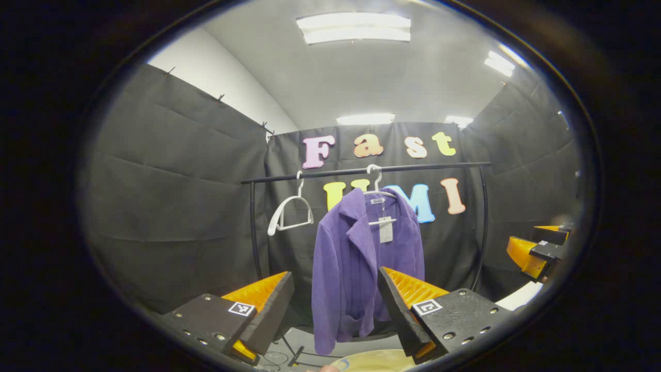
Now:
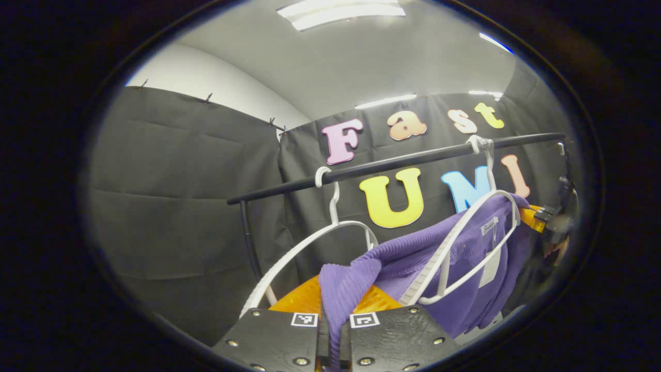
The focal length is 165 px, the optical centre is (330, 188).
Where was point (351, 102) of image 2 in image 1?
[335, 115]
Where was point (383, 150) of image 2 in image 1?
[346, 163]
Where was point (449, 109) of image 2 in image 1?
[407, 136]
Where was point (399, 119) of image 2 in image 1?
[364, 140]
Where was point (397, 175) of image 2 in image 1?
[352, 183]
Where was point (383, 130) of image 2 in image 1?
[349, 147]
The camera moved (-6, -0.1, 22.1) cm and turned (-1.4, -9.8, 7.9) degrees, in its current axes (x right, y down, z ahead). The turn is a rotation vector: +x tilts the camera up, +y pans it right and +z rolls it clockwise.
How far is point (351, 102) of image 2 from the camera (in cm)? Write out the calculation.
Same point in image 1: (335, 115)
Lens distortion: too large to triangulate
Estimated depth ≈ 239.6 cm
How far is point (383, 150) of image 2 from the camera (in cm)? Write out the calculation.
Same point in image 1: (346, 163)
Lens distortion: too large to triangulate
Estimated depth ≈ 90.4 cm
